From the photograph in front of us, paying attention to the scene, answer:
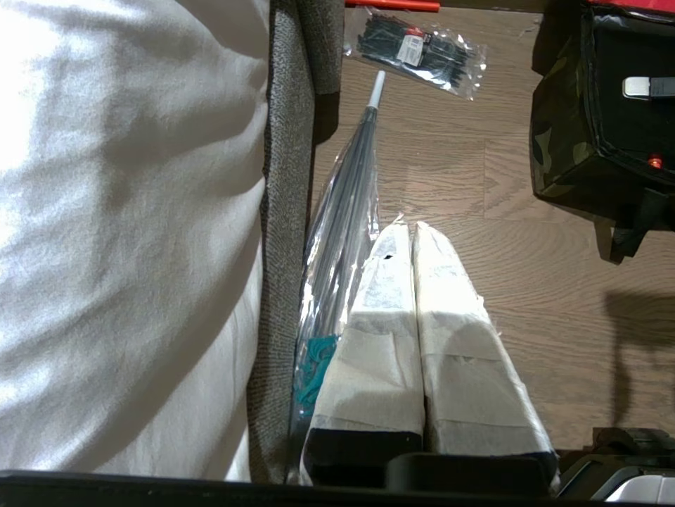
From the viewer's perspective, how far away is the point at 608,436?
23.77 inches

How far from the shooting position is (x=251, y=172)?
12.78 inches

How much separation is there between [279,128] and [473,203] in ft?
1.289

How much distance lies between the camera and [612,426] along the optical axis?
61.8 centimetres

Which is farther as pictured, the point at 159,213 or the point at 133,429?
the point at 159,213

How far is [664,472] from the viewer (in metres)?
0.381

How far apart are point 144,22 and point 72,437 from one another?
0.151 metres

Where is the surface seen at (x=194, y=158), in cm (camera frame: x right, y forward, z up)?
(-7.2, 23.8, 4.8)

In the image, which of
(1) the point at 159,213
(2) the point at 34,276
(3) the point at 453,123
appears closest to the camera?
(2) the point at 34,276

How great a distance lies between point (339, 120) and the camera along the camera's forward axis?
0.739 meters

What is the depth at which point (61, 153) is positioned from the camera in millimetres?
150

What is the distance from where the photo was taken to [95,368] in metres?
0.159

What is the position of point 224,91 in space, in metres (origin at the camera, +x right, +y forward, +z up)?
(-0.062, 0.257, 0.088)

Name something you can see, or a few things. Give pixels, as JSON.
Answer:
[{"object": "long clear plastic sleeve", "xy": [341, 211]}]

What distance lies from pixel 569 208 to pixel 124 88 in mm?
671

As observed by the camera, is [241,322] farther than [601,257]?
No

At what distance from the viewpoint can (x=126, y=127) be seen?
0.177 metres

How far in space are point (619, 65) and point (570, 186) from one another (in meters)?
0.162
